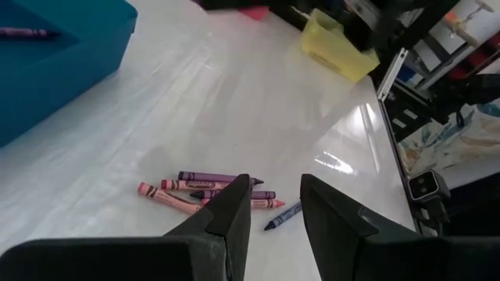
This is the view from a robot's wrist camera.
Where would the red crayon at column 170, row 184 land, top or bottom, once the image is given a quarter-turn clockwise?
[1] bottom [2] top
[2]

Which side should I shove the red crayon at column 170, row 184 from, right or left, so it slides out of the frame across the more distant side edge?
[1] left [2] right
[1]

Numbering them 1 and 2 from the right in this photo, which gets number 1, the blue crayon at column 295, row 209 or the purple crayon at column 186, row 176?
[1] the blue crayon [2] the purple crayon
[1]

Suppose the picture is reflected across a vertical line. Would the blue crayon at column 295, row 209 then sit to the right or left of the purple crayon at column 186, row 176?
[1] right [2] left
[2]

